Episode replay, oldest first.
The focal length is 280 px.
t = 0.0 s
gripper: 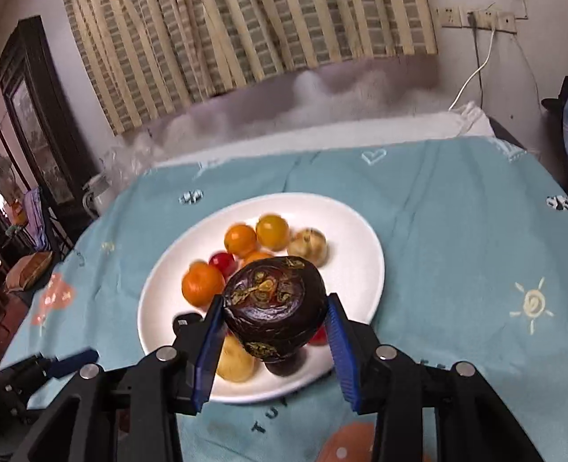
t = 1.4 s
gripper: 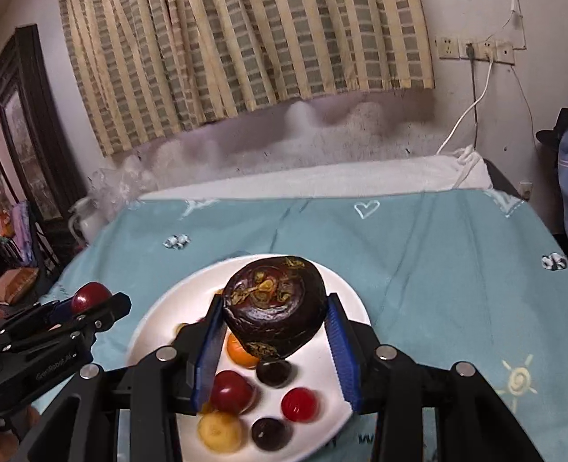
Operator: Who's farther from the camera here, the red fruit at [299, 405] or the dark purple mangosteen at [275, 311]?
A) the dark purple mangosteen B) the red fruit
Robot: B) the red fruit
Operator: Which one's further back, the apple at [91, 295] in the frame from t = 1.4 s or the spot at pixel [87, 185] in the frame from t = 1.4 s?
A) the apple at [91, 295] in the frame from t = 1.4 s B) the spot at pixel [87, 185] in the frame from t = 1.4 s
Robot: B) the spot at pixel [87, 185] in the frame from t = 1.4 s
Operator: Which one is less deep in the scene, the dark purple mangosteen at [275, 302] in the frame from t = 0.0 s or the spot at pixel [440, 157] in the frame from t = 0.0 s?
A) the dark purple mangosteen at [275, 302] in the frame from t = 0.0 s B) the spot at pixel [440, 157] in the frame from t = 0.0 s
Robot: A) the dark purple mangosteen at [275, 302] in the frame from t = 0.0 s
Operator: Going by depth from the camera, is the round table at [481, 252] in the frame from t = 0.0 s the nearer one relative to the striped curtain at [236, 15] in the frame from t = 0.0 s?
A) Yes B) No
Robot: A) Yes
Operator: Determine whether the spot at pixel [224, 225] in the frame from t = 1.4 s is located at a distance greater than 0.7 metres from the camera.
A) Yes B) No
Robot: B) No
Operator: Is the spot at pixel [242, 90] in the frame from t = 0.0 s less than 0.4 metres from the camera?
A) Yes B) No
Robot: B) No
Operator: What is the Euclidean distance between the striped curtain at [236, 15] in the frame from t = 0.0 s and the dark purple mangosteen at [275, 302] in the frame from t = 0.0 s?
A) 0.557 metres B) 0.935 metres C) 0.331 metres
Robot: B) 0.935 metres
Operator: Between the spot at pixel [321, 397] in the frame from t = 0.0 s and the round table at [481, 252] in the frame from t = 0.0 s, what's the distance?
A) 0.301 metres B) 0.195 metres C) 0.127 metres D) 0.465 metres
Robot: B) 0.195 metres
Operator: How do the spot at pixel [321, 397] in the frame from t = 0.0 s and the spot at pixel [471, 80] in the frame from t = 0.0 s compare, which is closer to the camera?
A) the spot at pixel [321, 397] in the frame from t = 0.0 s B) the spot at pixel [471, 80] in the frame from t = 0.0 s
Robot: A) the spot at pixel [321, 397] in the frame from t = 0.0 s
